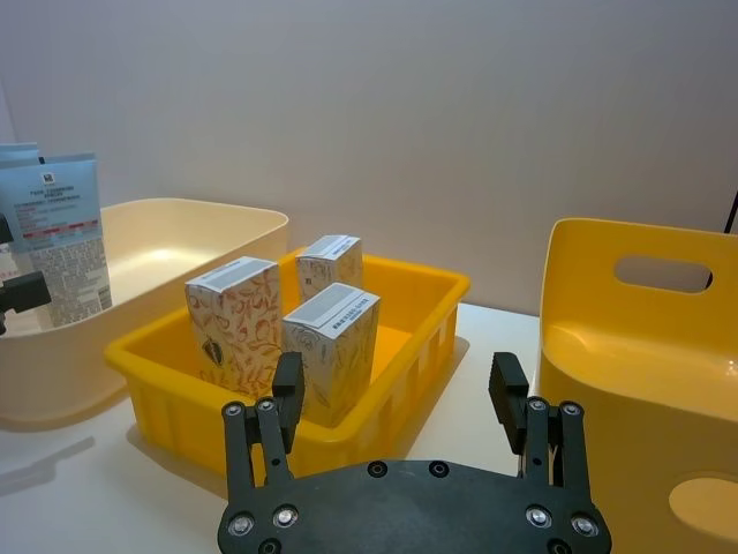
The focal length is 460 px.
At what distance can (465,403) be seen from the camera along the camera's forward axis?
14.22 inches

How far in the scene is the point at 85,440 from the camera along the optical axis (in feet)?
1.019

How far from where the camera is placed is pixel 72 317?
36.6 cm

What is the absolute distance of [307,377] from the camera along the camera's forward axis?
26.3 cm

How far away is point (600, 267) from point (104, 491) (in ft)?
1.445

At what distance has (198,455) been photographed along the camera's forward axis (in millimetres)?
285

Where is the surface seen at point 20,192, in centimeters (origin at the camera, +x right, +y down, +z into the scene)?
(-24.9, -6.0, 31.9)

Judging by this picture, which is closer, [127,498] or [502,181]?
[127,498]

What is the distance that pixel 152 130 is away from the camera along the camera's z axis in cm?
61.7

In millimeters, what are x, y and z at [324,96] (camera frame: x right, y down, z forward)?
(-51, -200, 502)

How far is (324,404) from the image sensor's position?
0.871 ft

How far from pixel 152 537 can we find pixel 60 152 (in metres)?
0.675

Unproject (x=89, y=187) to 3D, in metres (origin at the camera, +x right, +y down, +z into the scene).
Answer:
(-0.224, -0.071, 0.357)

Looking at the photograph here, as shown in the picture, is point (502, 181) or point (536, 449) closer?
point (536, 449)

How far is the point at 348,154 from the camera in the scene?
1.695 feet

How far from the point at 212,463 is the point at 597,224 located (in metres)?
0.382

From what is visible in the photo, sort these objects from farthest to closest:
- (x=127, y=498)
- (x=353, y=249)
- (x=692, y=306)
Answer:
(x=692, y=306) > (x=353, y=249) > (x=127, y=498)

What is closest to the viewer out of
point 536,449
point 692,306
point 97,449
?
point 536,449

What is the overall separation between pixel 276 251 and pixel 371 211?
0.120 m

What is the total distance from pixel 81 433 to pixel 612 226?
18.53 inches

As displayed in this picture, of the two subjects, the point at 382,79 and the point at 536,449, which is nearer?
the point at 536,449

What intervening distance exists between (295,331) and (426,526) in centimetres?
16.4

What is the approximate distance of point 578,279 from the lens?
44.5 cm
